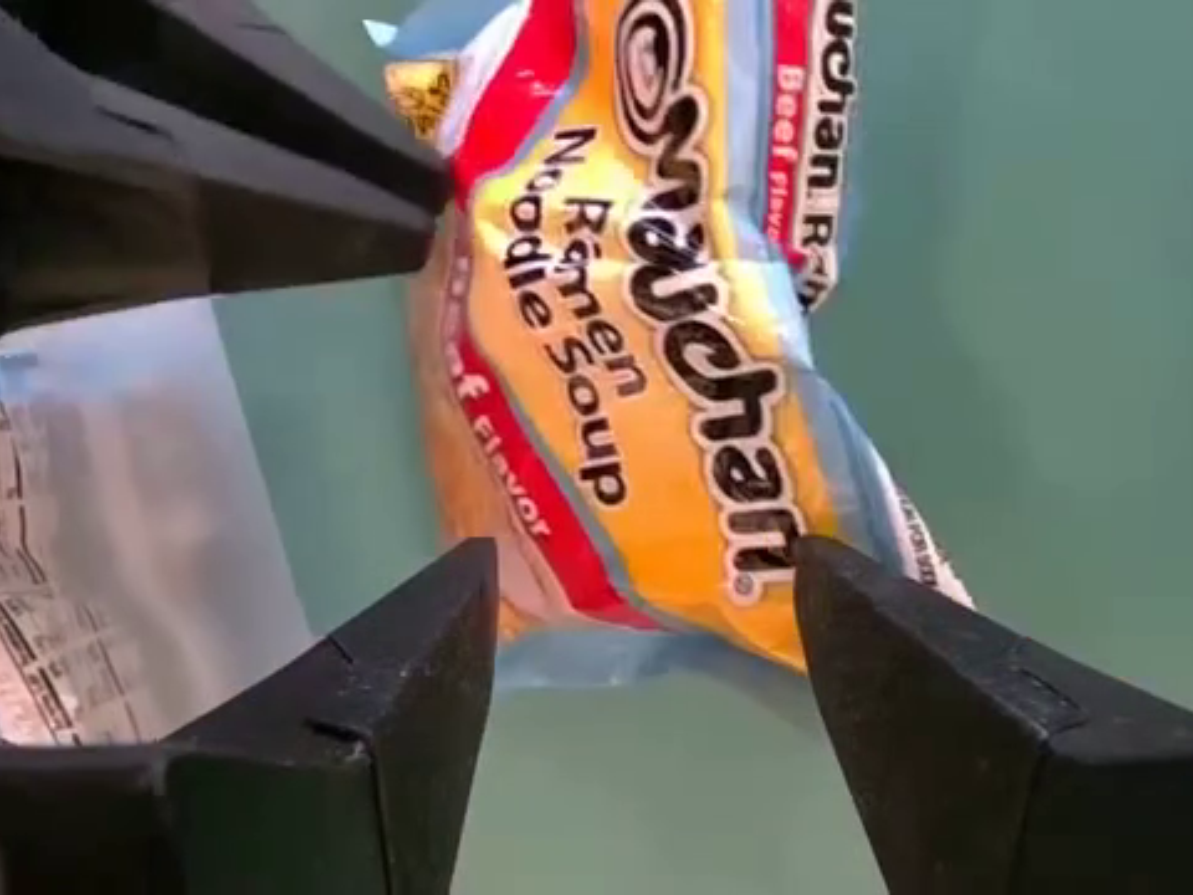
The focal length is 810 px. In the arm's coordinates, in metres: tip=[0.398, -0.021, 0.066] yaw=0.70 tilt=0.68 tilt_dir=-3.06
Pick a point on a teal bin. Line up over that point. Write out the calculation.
Teal bin: at (1099, 351)
Going straight down, the gripper lands at: (710, 573)
Error right in the image ≈ 0.048 m
Error up in the image ≈ 0.035 m
Image right, in the arm's axes = (cos(yaw), sin(yaw)) = (cos(0.70), sin(0.70)) = (0.765, 0.644)
Image up, in the arm's axes = (-sin(yaw), cos(yaw)) = (-0.644, 0.765)
Move = error right × image right + error up × image up = 0.048 × (0.765, 0.644) + 0.035 × (-0.644, 0.765) = (0.014, 0.058) m
Target = tip + move = (0.398, -0.021) + (0.014, 0.058) = (0.412, 0.037) m
Distance to move = √(0.014² + 0.058²) = 0.060 m
Already lined up (within 0.02 m)? 0.060 ≥ 0.02, so no
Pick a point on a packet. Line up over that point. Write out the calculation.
Packet: at (647, 436)
Going straight down, the gripper lands at: (710, 573)
Error right in the image ≈ -0.009 m
Error up in the image ≈ 0.021 m
Image right, in the arm's axes = (cos(yaw), sin(yaw)) = (cos(0.70), sin(0.70)) = (0.765, 0.644)
Image up, in the arm's axes = (-sin(yaw), cos(yaw)) = (-0.644, 0.765)
Move = error right × image right + error up × image up = -0.009 × (0.765, 0.644) + 0.021 × (-0.644, 0.765) = (-0.020, 0.010) m
Target = tip + move = (0.398, -0.021) + (-0.020, 0.010) = (0.378, -0.011) m
Distance to move = √((-0.020)² + 0.010²) = 0.022 m
Already lined up (within 0.02 m)? 0.022 ≥ 0.02, so no
